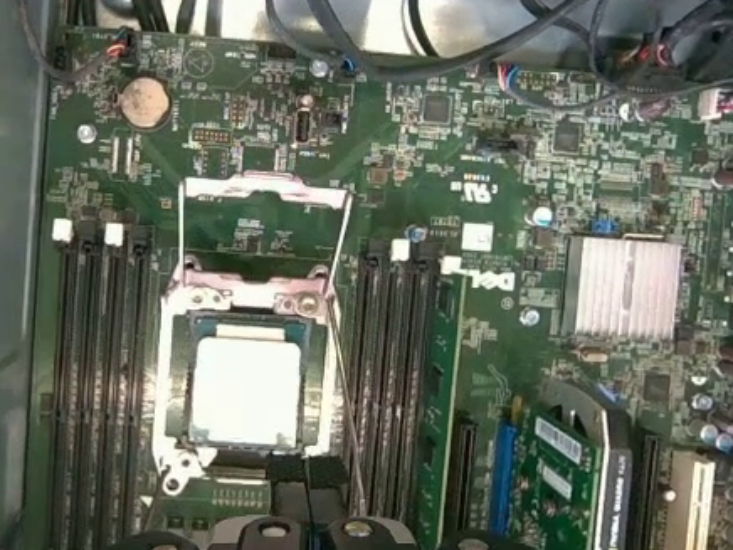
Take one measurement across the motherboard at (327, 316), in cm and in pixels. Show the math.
Real size: about 30.7 cm
Endpoints: (36, 298), (728, 342)
Size in the image = sqrt((728 - 36)^2 + (342 - 298)^2) = 693 px
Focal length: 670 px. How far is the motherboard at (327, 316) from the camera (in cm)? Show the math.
Distance = focal length * real size / size in the image = 670 * 30.7 / 693 = 29.7 cm
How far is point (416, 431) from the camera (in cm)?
29.0
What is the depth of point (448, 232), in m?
0.29
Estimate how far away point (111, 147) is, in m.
0.28
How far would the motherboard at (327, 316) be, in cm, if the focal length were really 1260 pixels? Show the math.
Distance = focal length * real size / size in the image = 1260 * 30.7 / 693 = 55.8 cm
